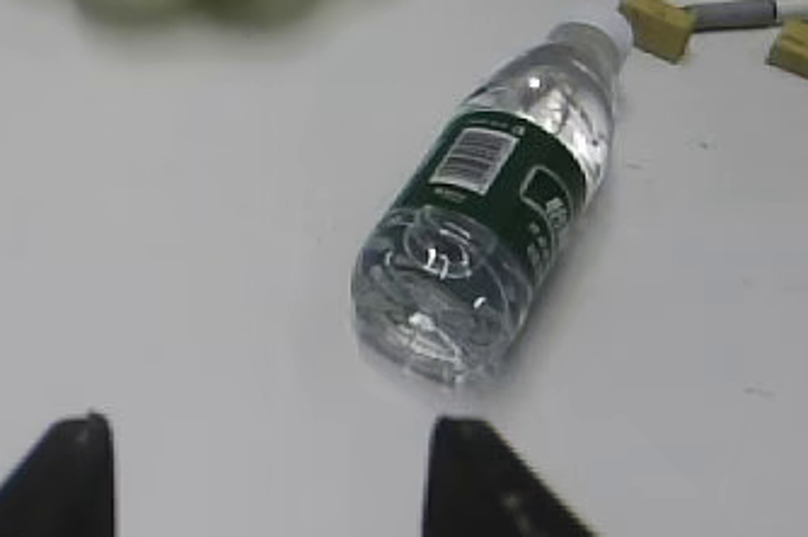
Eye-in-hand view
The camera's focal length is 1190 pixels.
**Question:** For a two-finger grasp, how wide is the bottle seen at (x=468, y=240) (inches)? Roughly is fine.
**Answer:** Probably around 2in.

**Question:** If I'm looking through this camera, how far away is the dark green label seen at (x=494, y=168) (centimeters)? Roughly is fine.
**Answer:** 40cm, roughly.

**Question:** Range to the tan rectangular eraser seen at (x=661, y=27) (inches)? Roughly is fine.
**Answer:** About 20in.

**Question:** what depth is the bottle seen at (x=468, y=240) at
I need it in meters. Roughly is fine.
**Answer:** About 0.38m from the camera.

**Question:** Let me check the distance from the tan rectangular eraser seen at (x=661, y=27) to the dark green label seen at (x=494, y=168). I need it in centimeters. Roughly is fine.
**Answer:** About 16cm apart.

